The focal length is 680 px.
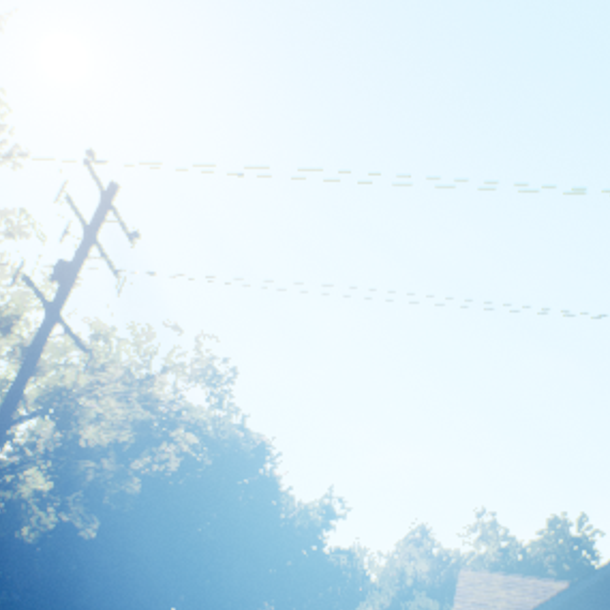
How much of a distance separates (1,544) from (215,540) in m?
13.1

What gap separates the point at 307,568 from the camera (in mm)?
50327

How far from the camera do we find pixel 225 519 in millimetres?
49691

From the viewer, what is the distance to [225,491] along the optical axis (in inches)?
1791

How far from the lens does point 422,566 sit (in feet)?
183

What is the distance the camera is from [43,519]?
2171 centimetres

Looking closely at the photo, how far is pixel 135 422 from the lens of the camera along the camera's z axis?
157ft

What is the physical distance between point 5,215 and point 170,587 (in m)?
34.5

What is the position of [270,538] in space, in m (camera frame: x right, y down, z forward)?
(-2.52, 18.01, 49.76)

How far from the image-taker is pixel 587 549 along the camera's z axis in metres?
58.1

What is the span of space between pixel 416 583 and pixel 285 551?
537 inches

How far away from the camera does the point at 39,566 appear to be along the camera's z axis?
40640 millimetres

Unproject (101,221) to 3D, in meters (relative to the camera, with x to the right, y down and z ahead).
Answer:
(-3.56, -1.29, 12.99)

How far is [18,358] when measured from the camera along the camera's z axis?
22450mm

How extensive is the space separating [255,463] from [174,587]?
34.1ft

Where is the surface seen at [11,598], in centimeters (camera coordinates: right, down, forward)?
(-1899, 1946, 4352)
